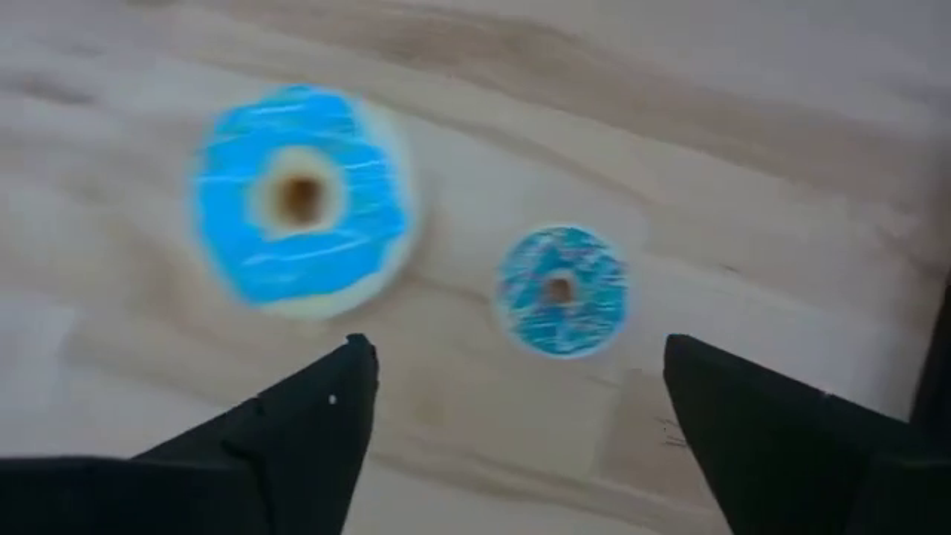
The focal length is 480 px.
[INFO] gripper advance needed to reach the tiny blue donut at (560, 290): 62 mm.
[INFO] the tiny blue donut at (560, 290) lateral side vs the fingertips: Right.
